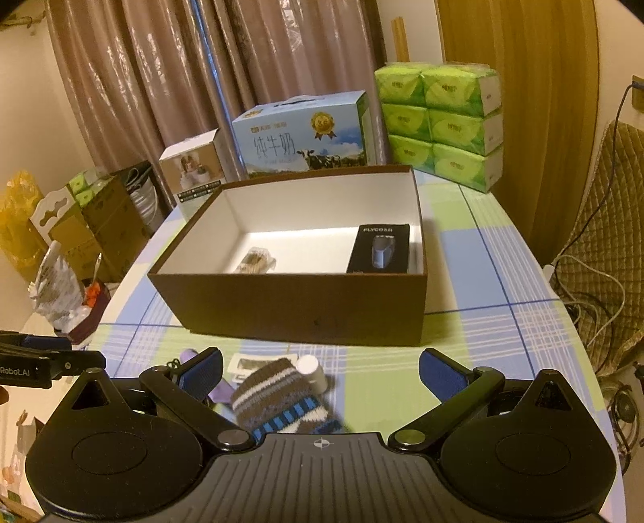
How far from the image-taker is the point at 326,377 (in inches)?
13.26

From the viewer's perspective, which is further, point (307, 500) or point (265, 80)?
point (265, 80)

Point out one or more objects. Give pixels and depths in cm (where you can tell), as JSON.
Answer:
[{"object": "black shaver box", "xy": [380, 250], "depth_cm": 40.4}, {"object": "small clear pack", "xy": [258, 260]}, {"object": "white bottle", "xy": [312, 368], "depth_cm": 29.6}, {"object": "open brown box", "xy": [282, 300], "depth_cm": 32.2}, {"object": "striped knitted pouch", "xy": [278, 402], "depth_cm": 26.7}]

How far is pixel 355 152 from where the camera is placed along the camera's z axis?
21.57 inches

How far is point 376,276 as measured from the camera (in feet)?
0.888

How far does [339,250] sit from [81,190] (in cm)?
138.5

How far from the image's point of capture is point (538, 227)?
2.510ft

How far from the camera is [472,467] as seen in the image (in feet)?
0.144

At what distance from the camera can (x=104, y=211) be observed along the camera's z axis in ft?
3.373

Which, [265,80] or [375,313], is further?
[265,80]

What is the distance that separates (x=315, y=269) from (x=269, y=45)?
49.48 inches

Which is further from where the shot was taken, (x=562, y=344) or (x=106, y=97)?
(x=106, y=97)

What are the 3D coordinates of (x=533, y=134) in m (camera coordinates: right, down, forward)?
(0.558, -0.374, 0.576)

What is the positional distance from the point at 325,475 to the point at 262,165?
0.655m

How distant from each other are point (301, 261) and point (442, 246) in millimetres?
231

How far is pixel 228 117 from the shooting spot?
4.237 feet

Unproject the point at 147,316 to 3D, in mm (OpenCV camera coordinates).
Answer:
(-311, 69, 471)

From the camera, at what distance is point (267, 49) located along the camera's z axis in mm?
1093
